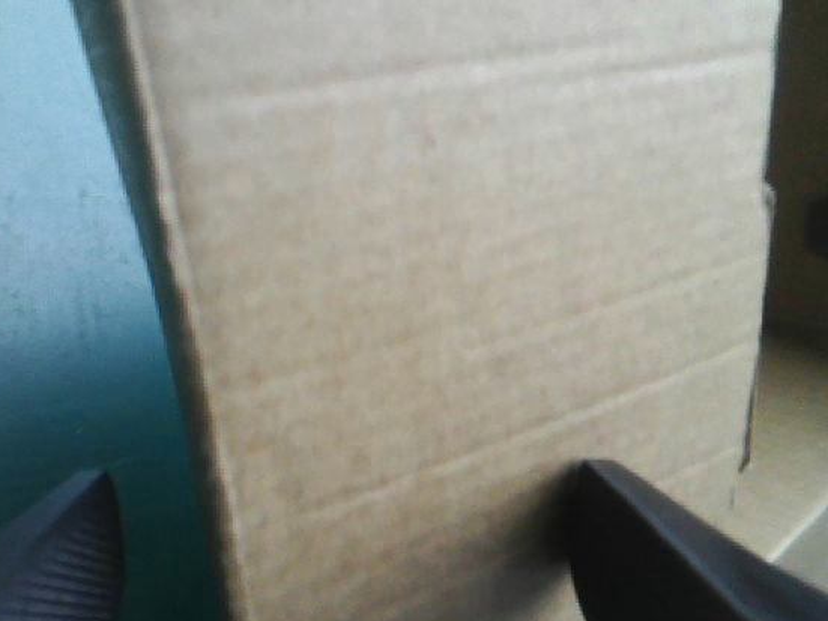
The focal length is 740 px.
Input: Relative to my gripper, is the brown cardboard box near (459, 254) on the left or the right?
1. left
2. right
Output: 2
